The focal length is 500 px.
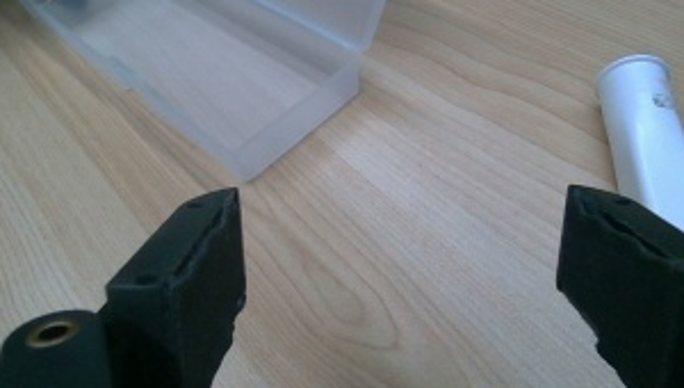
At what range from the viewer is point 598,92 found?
192mm

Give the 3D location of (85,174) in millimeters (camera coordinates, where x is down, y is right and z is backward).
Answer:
(-8, -109, -214)

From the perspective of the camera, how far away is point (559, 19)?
0.238 meters

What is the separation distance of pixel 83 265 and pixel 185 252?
13.7cm

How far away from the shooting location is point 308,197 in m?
0.193

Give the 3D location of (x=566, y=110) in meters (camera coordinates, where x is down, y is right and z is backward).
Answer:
(-0.035, 0.094, -0.203)

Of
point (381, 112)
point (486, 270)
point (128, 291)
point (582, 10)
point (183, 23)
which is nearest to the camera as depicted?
point (128, 291)

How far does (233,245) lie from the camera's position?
9.0cm

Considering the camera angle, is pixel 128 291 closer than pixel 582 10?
Yes

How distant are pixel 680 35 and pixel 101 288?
0.270 m

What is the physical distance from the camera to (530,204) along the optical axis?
0.179 meters

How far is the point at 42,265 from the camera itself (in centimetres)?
19.0

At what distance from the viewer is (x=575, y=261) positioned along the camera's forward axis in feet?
0.293

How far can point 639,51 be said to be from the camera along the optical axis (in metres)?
0.219

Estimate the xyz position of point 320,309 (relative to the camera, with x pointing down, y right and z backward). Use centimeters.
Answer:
(3.8, -0.7, -16.6)

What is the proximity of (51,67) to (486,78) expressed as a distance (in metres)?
0.221

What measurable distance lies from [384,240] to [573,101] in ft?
0.341

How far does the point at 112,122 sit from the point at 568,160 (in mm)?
199

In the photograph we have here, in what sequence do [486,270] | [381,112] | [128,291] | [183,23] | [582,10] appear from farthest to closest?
1. [183,23]
2. [582,10]
3. [381,112]
4. [486,270]
5. [128,291]

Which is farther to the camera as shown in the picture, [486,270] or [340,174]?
[340,174]

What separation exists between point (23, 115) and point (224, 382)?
173mm

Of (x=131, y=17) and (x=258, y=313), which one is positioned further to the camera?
(x=131, y=17)

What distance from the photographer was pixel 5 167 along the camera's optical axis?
0.730 feet
